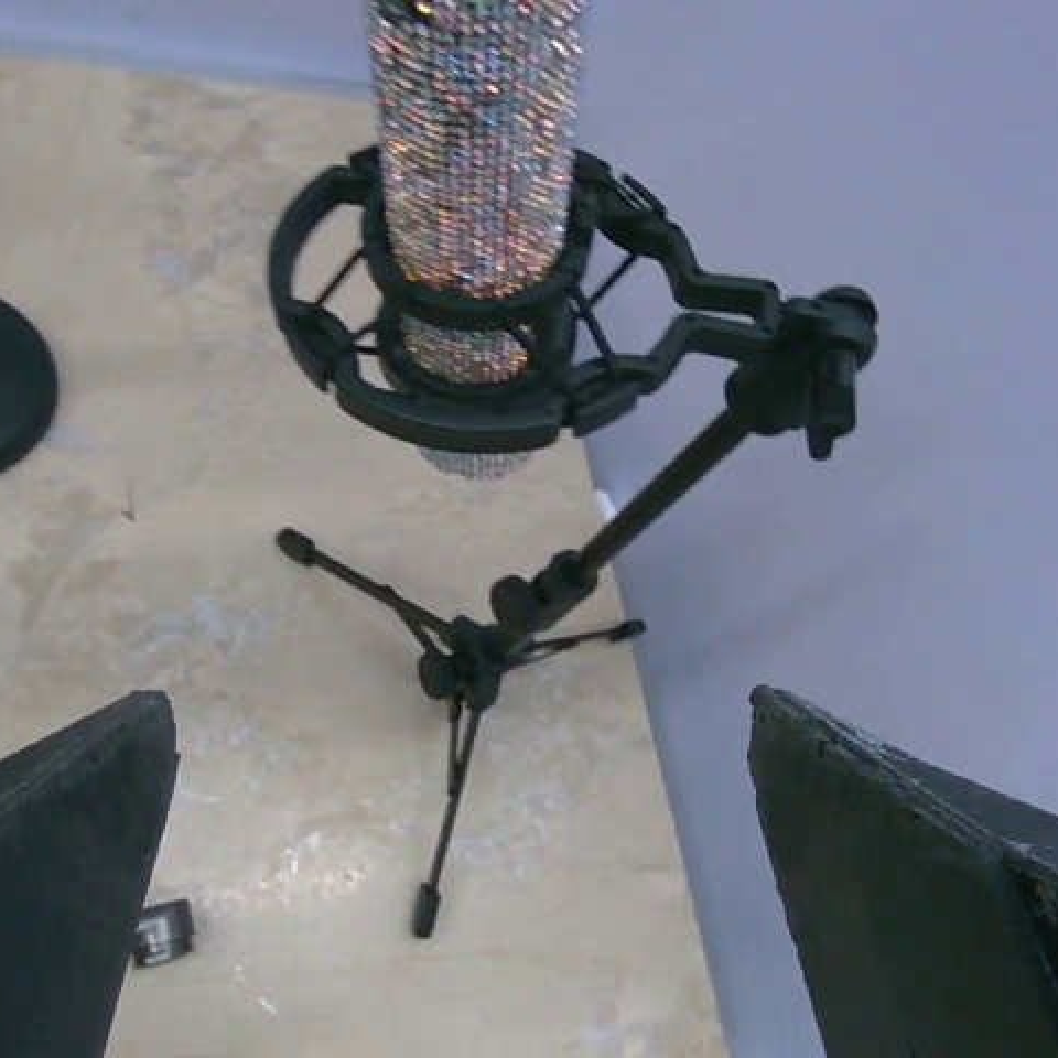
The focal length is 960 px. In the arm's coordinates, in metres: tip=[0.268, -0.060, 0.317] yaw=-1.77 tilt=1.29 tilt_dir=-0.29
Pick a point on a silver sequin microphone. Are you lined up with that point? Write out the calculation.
Silver sequin microphone: pixel (472, 56)
Spot straight below the gripper: (256, 911)
Gap right in the picture ≈ -0.009 m (measured in the arm's xy plane; from this camera angle, the point appears right of the landing spot)
Gap up in the picture ≈ 0.103 m
Picture right, in the arm's axes = (cos(yaw), sin(yaw)) = (cos(-1.77), sin(-1.77)) = (-0.198, -0.980)
Picture up, in the arm's axes = (-sin(yaw), cos(yaw)) = (0.980, -0.198)
Move = gap right × picture right + gap up × picture up = -0.009 × (-0.198, -0.980) + 0.103 × (0.980, -0.198) = (0.103, -0.012) m
Goal = tip + move = (0.268, -0.060) + (0.103, -0.012) = (0.371, -0.072) m
Distance to move = √(0.103² + (-0.012)²) = 0.104 m
Lined up (within 0.02 m)? 0.104 ≥ 0.02, so no
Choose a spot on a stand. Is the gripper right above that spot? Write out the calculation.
Stand: pixel (790, 386)
Spot straight below the gripper: (256, 911)
Gap right in the picture ≈ 0.082 m
Gap up in the picture ≈ 0.088 m
Picture right, in the arm's axes = (cos(yaw), sin(yaw)) = (cos(-1.77), sin(-1.77)) = (-0.198, -0.980)
Picture up, in the arm's axes = (-sin(yaw), cos(yaw)) = (0.980, -0.198)
Move = gap right × picture right + gap up × picture up = 0.082 × (-0.198, -0.980) + 0.088 × (0.980, -0.198) = (0.070, -0.098) m
Goal = tip + move = (0.268, -0.060) + (0.070, -0.098) = (0.338, -0.158) m
Distance to move = √(0.070² + (-0.098)²) = 0.120 m
Lined up (within 0.02 m)? 0.120 ≥ 0.02, so no
